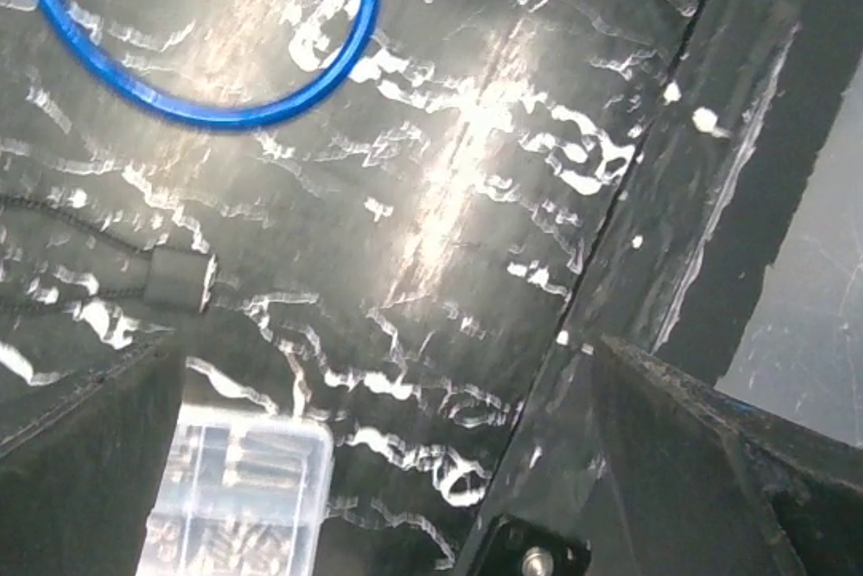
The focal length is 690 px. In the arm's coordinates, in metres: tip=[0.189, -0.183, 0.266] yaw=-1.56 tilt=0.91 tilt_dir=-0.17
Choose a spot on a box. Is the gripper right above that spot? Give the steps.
Box: at (228, 532)
Going straight down, the gripper lands at: (292, 302)
Error right in the picture: about -0.034 m
Error up in the picture: about -0.117 m
Picture right, in the arm's axes = (cos(yaw), sin(yaw)) = (cos(-1.56), sin(-1.56)) = (0.011, -1.000)
Picture up, in the arm's axes = (-sin(yaw), cos(yaw)) = (1.000, 0.011)
Move = error right * picture right + error up * picture up = -0.034 * (0.011, -1.000) + (-0.117) * (1.000, 0.011) = (-0.117, 0.033) m
New position = tip + move = (0.189, -0.183) + (-0.117, 0.033) = (0.072, -0.150) m
Distance to move = sqrt((-0.117)^2 + 0.033^2) = 0.122 m
Lined up (within 0.02 m)? 0.122 >= 0.02, so no
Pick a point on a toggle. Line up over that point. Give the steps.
Toggle: at (165, 278)
Going straight down, the gripper lands at: (292, 302)
Error right in the picture: about -0.069 m
Error up in the picture: about 0.014 m
Picture right, in the arm's axes = (cos(yaw), sin(yaw)) = (cos(-1.56), sin(-1.56)) = (0.011, -1.000)
Picture up, in the arm's axes = (-sin(yaw), cos(yaw)) = (1.000, 0.011)
Move = error right * picture right + error up * picture up = -0.069 * (0.011, -1.000) + 0.014 * (1.000, 0.011) = (0.013, 0.069) m
New position = tip + move = (0.189, -0.183) + (0.013, 0.069) = (0.202, -0.114) m
Distance to move = sqrt(0.013^2 + 0.069^2) = 0.070 m
Already lined up (within 0.02 m)? 0.070 >= 0.02, so no
